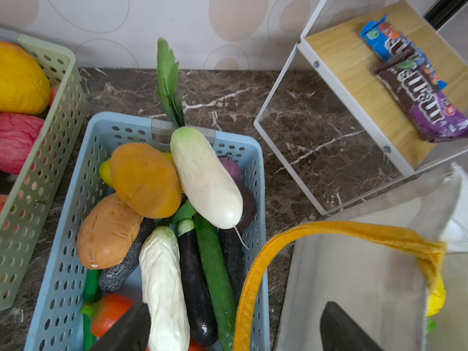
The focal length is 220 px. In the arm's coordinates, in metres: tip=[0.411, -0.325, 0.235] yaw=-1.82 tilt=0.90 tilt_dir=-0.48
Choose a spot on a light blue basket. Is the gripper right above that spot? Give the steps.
Light blue basket: at (61, 233)
Going straight down, the gripper lands at: (190, 302)
Error right in the image ≈ -0.130 m
Error up in the image ≈ 0.059 m
Image right, in the arm's axes = (cos(yaw), sin(yaw)) = (cos(-1.82), sin(-1.82)) = (-0.247, -0.969)
Image up, in the arm's axes = (-sin(yaw), cos(yaw)) = (0.969, -0.247)
Move = error right × image right + error up × image up = -0.130 × (-0.247, -0.969) + 0.059 × (0.969, -0.247) = (0.089, 0.111) m
Goal = tip + move = (0.411, -0.325) + (0.089, 0.111) = (0.500, -0.214) m
Length of the move = √(0.089² + 0.111²) = 0.142 m
Lined up (within 0.02 m)? 0.142 ≥ 0.02, so no
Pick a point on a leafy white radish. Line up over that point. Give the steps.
Leafy white radish: at (205, 176)
Going straight down, the gripper lands at: (190, 302)
Error right in the image ≈ -0.002 m
Error up in the image ≈ 0.110 m
Image right, in the arm's axes = (cos(yaw), sin(yaw)) = (cos(-1.82), sin(-1.82)) = (-0.247, -0.969)
Image up, in the arm's axes = (-sin(yaw), cos(yaw)) = (0.969, -0.247)
Move = error right × image right + error up × image up = -0.002 × (-0.247, -0.969) + 0.110 × (0.969, -0.247) = (0.107, -0.025) m
Goal = tip + move = (0.411, -0.325) + (0.107, -0.025) = (0.518, -0.350) m
Length of the move = √(0.107² + (-0.025)²) = 0.110 m
Already lined up (within 0.02 m)? 0.110 ≥ 0.02, so no
